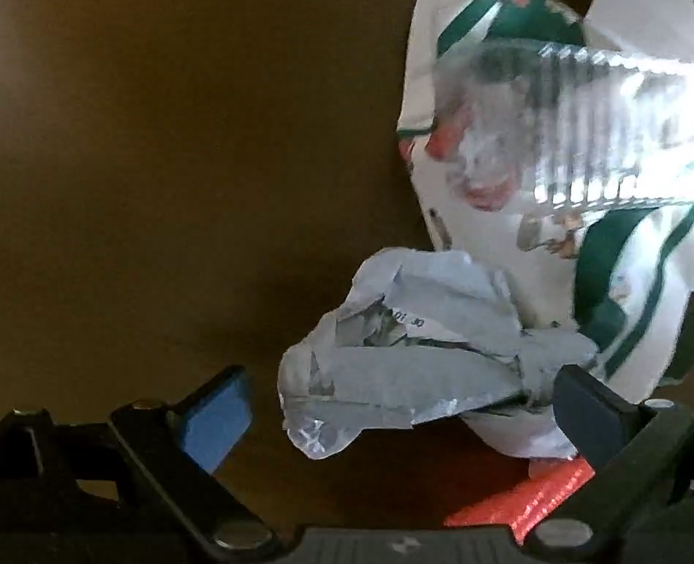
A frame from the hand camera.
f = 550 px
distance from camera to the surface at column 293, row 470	0.21m
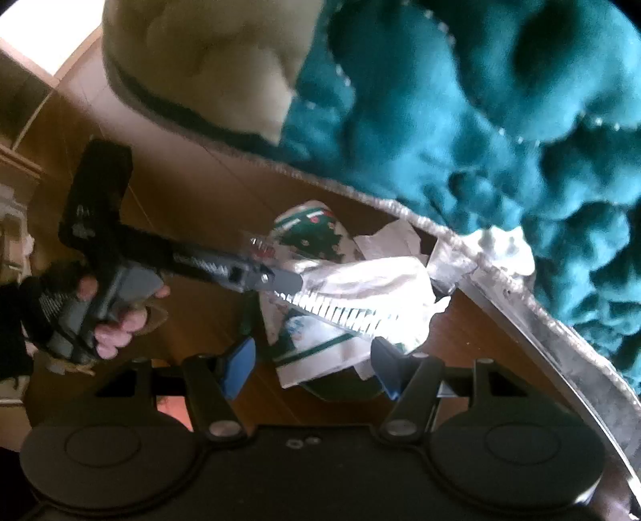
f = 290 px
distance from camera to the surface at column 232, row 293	0.36m
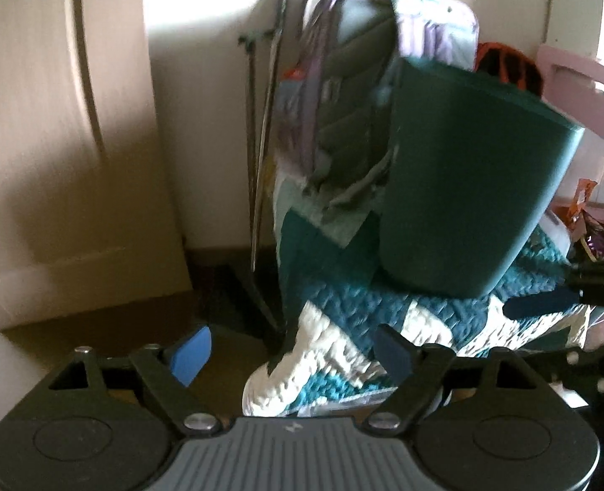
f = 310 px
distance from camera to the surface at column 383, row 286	0.43m
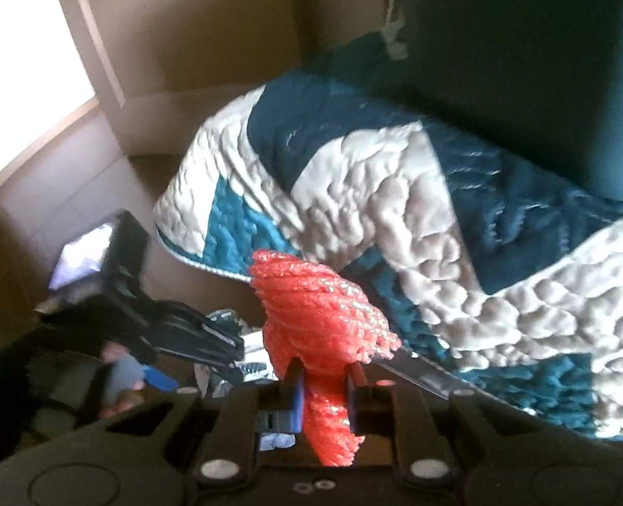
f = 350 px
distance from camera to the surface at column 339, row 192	0.21m
